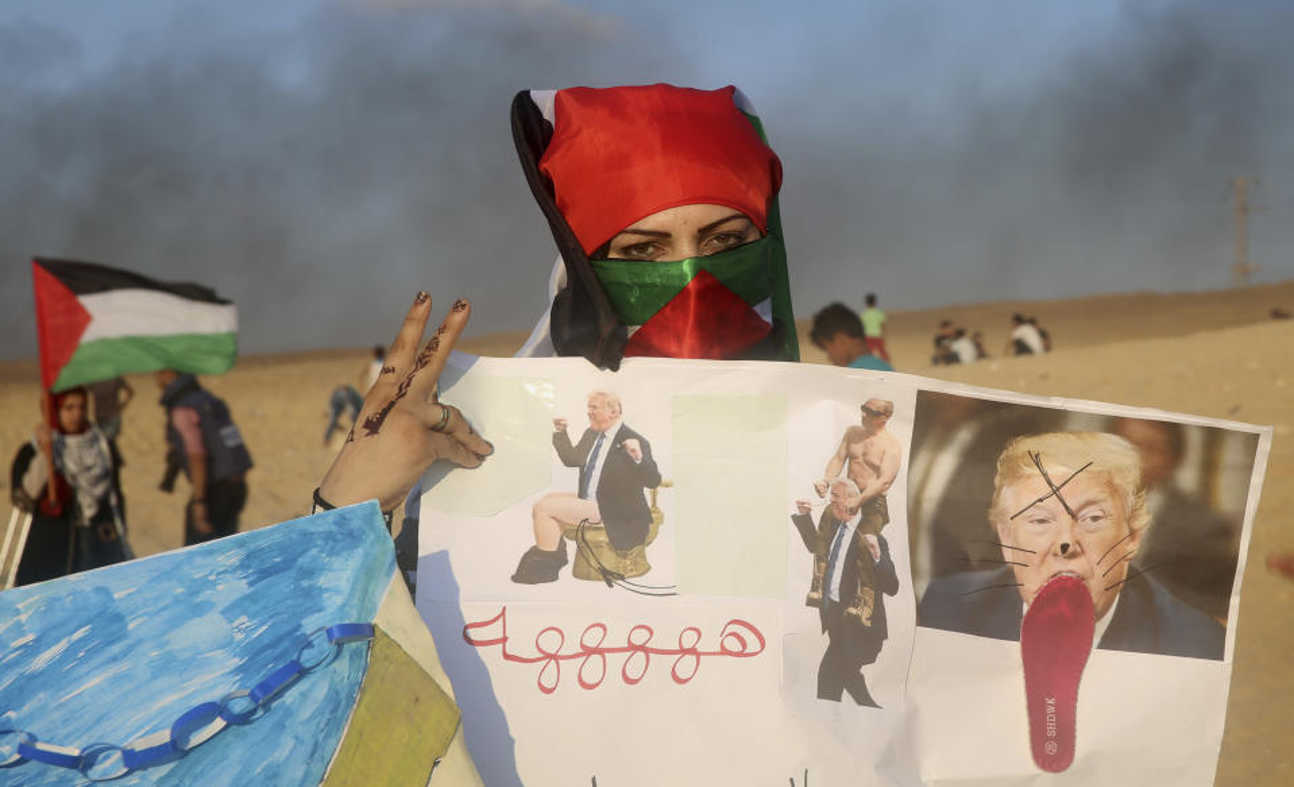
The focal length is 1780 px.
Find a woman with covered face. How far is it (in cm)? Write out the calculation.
Pixel: (614, 272)
Edge pixels: (323, 498), (760, 134)
Span in pixels = sqrt((760 - 323)**2 + (498 - 134)**2) = 569 px
True span ~ 45.1 cm
Depth = focal length * true span / span in pixels = 1780 * 45.1 / 569 = 141.1 cm
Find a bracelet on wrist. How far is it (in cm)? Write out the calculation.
Pixel: (329, 506)
Edge pixels: (315, 501), (390, 520)
Span in pixels = sqrt((390 - 315)**2 + (520 - 501)**2) = 77 px
True span ~ 5.3 cm
Depth = focal length * true span / span in pixels = 1780 * 5.3 / 77 = 122.5 cm
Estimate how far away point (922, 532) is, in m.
1.312
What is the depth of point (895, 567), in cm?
130.3
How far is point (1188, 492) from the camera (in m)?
1.316
